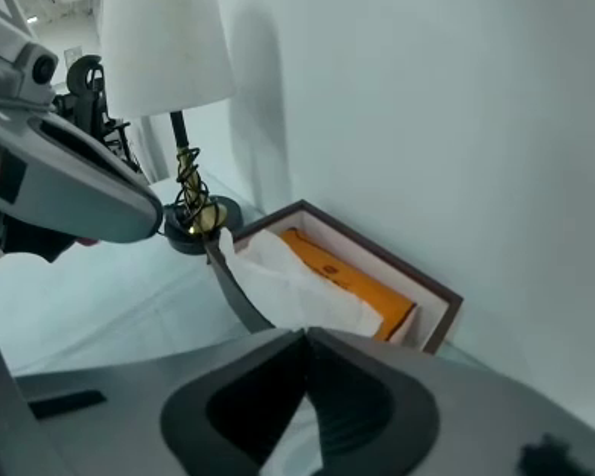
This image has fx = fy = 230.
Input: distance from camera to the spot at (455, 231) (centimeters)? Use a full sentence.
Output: The z-distance from the camera to the spot at (455, 231) is 16.9 cm.
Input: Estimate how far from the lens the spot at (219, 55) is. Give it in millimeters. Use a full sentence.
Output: The spot at (219, 55) has a depth from the camera of 189 mm.
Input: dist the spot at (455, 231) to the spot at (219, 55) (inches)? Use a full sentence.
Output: The spot at (455, 231) and the spot at (219, 55) are 11.1 in apart.
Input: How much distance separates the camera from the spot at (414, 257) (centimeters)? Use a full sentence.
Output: The spot at (414, 257) is at a depth of 21.2 cm.
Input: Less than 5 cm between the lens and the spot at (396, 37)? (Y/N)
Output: N
